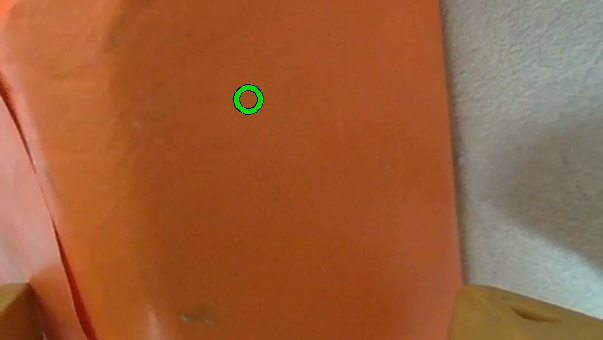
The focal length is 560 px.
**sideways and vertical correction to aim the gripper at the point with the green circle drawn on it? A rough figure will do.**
0 centimetres to the left and 4 centimetres up in the gripper frame.

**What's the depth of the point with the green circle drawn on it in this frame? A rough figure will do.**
Estimated at 8 centimetres.

